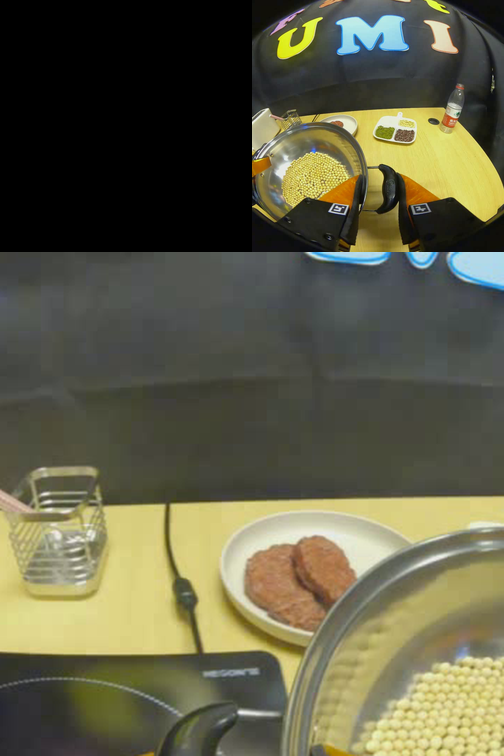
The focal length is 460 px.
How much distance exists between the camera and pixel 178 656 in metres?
0.28

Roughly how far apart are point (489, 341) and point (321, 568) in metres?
0.47

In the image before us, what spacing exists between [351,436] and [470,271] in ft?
1.13

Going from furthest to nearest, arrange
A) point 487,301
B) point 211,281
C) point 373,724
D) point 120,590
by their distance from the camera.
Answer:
point 487,301 > point 211,281 > point 120,590 > point 373,724

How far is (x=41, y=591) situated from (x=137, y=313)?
37.8 cm

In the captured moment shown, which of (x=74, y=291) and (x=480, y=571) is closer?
(x=480, y=571)

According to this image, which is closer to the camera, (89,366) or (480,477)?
(89,366)

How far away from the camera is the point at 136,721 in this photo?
22.8 centimetres

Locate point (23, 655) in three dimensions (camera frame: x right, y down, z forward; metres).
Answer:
(-0.158, 0.116, 0.266)

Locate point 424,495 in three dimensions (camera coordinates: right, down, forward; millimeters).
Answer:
(275, -18, 684)

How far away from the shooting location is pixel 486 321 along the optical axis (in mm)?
552

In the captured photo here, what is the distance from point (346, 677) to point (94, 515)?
1.200 ft

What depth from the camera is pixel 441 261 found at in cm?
50.5

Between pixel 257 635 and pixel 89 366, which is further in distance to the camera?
pixel 89 366

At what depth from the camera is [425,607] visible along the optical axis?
216mm

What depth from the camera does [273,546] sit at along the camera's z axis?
19.14 inches

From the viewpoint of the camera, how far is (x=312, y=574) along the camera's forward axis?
1.390 feet

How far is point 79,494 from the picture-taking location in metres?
0.46

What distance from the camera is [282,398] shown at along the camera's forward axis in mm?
577

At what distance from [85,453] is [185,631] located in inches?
12.55

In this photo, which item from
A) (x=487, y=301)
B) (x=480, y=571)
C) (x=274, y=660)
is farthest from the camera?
(x=487, y=301)

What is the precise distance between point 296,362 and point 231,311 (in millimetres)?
113

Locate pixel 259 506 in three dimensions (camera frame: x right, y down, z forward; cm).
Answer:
(1.0, 0.4, 60.9)
